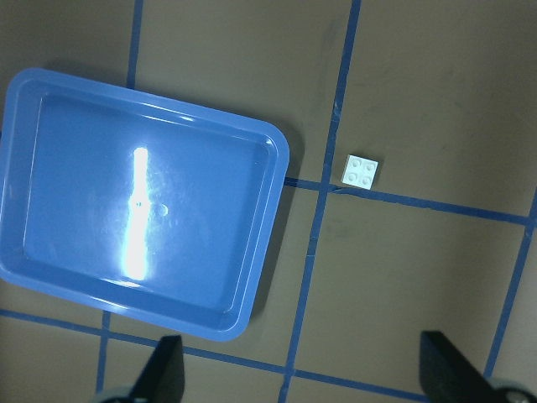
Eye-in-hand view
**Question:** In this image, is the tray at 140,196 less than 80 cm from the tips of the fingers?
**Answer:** yes

